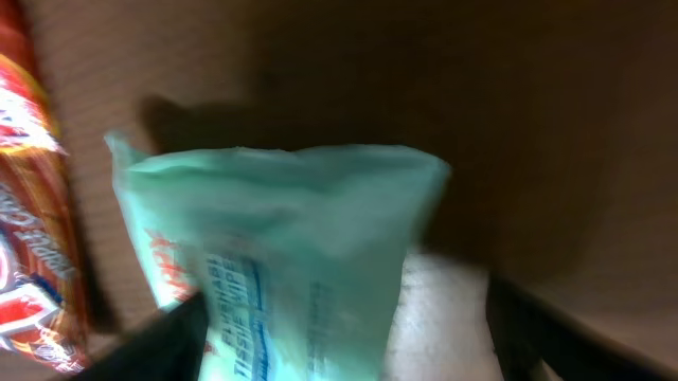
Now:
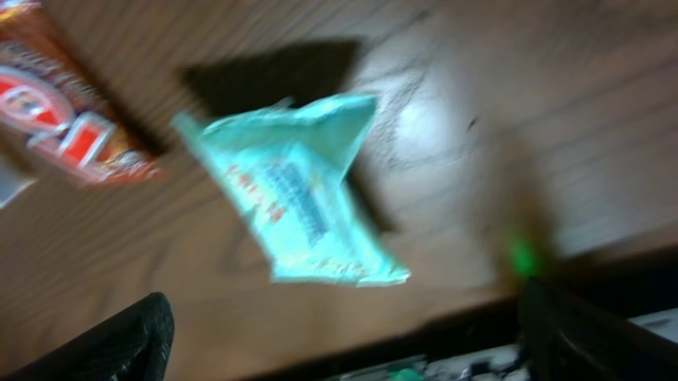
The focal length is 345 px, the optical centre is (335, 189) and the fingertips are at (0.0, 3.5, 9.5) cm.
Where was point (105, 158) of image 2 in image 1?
[22, 341]
